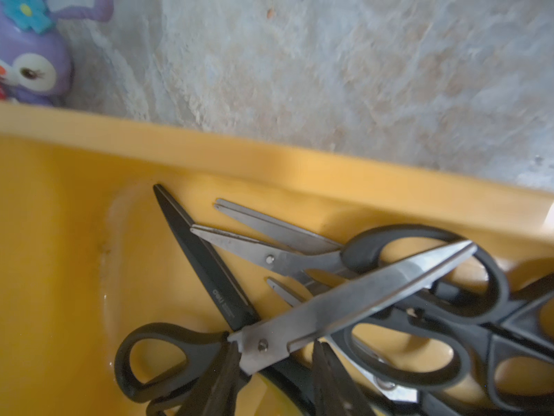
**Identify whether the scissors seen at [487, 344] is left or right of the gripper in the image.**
Right

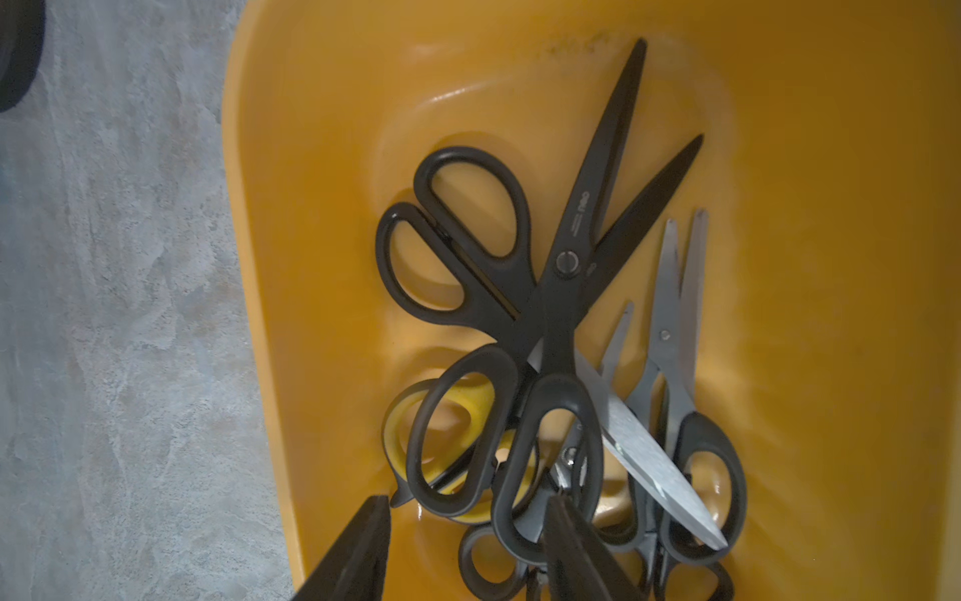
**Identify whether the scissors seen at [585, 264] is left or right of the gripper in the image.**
Right

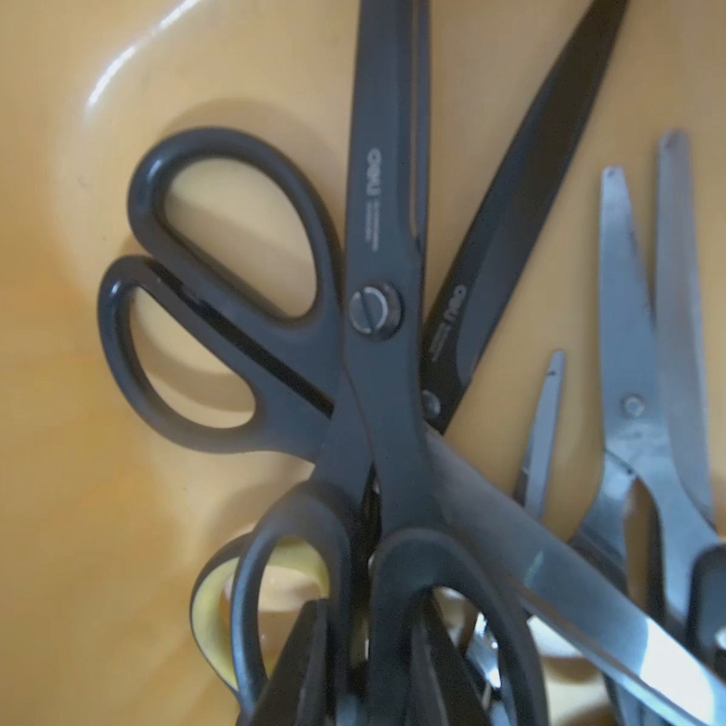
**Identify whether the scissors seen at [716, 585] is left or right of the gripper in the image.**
Right

